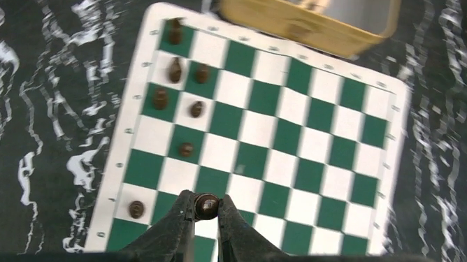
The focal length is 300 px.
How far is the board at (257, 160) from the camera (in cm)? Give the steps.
True size ≈ 33.5 cm
Edges: (116, 124), (391, 195)
Size in pixels = √((391 - 116)² + (195 - 124)²) = 284 px
Depth = focal length × true size / size in pixels = 300 × 33.5 / 284 = 35.4 cm
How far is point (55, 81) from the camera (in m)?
0.308
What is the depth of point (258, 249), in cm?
8.0
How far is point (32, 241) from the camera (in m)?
0.296
